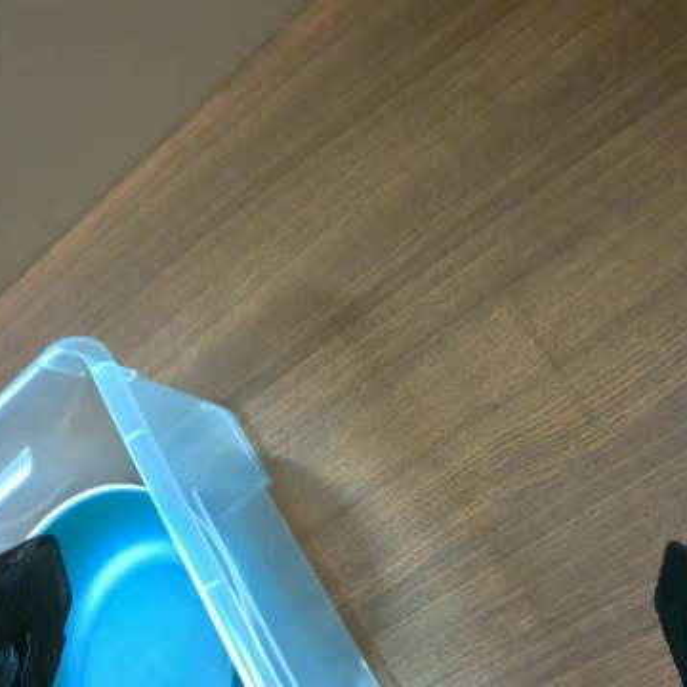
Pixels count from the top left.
How far must the arm move sideways so the gripper is aligned with the blue bowl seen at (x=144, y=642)?
Options: 14.6 cm to the left | 14.6 cm to the right
14.6 cm to the left

How far does the camera sit from the blue bowl?
Options: 65.2 cm | 37.9 cm
37.9 cm

How much do I need to move up or down, in my own frame, to center the gripper on the blue bowl?
Options: 25.5 cm up | 25.5 cm down
25.5 cm down

